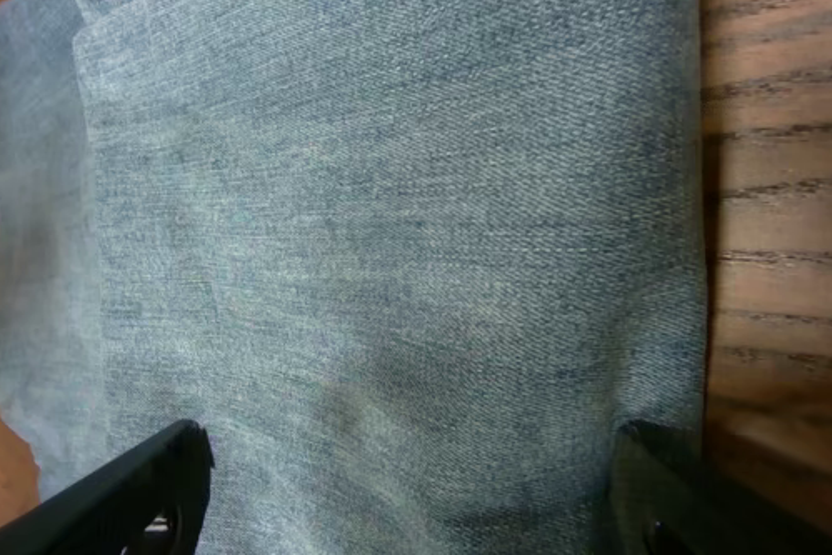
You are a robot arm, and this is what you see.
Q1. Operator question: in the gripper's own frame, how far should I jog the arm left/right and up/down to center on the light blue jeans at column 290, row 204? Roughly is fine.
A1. 3cm left and 3cm up

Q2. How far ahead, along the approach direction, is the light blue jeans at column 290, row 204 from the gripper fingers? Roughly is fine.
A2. ~4cm

